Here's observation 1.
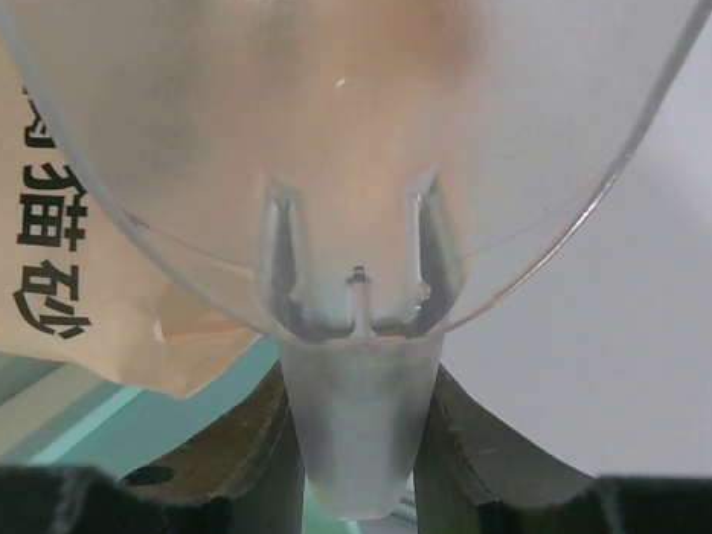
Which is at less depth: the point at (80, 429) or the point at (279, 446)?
point at (279, 446)
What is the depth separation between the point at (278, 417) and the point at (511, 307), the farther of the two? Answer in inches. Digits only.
17.7
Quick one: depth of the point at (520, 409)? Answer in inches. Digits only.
23.6
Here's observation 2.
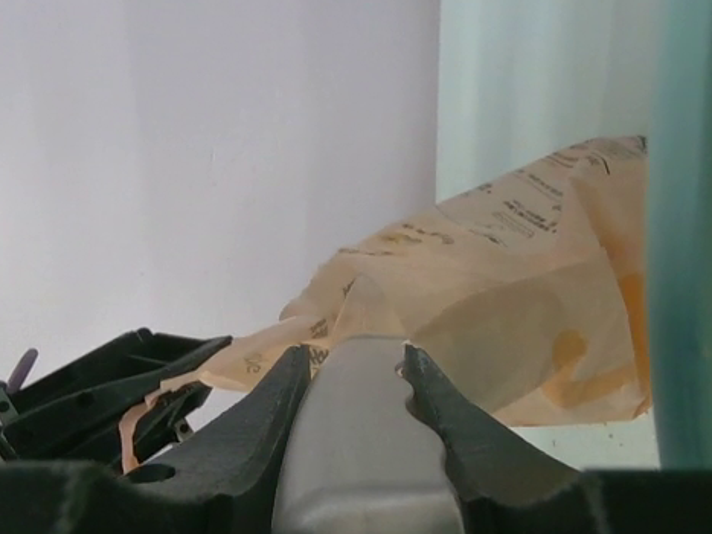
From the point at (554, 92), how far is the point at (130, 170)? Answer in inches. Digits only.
25.0
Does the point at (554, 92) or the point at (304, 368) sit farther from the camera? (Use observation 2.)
point at (554, 92)
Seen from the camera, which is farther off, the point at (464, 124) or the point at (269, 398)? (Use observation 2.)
point at (464, 124)
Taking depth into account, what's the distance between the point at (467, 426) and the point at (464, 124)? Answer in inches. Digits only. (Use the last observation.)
27.0
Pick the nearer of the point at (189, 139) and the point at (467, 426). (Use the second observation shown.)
point at (467, 426)
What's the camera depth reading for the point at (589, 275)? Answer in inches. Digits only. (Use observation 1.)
19.5
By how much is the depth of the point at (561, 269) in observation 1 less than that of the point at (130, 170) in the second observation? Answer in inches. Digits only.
15.0
